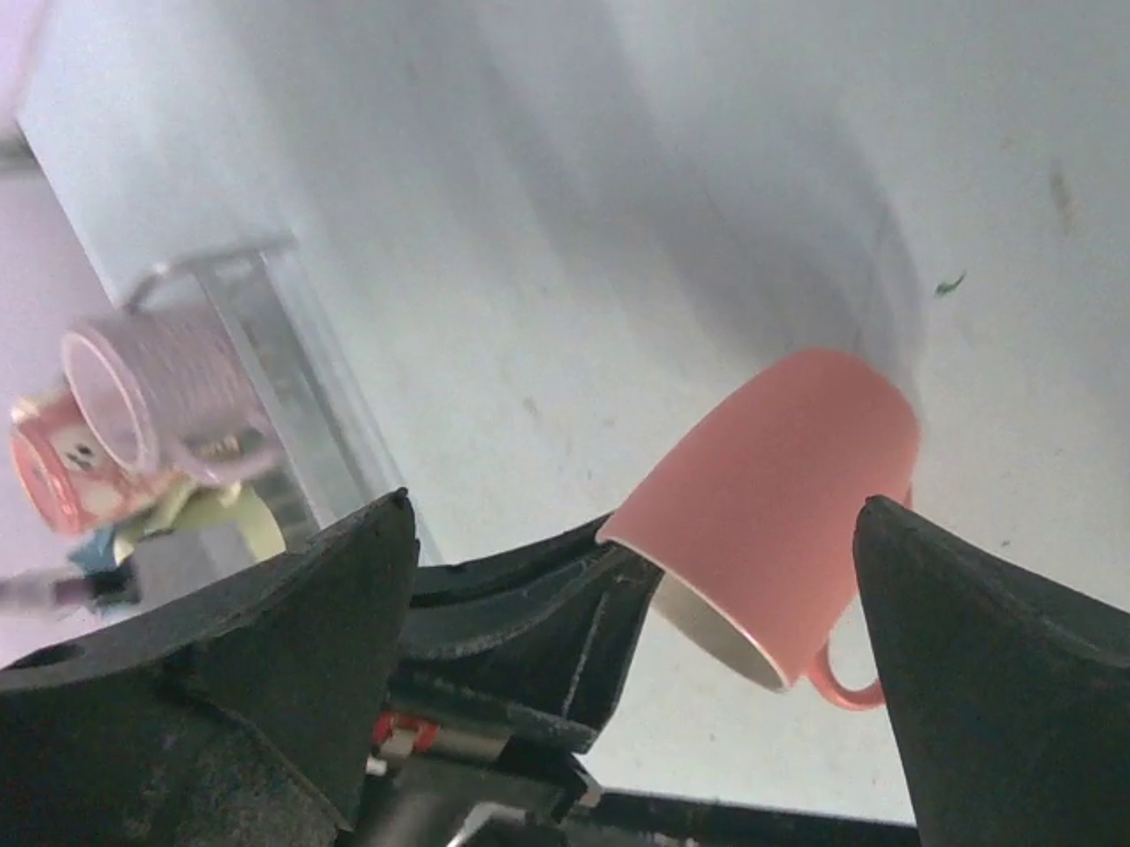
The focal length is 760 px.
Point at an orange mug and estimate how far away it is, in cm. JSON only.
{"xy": [742, 510], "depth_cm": 23.4}
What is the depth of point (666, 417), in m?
0.379
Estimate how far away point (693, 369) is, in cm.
36.0
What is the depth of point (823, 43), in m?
0.274
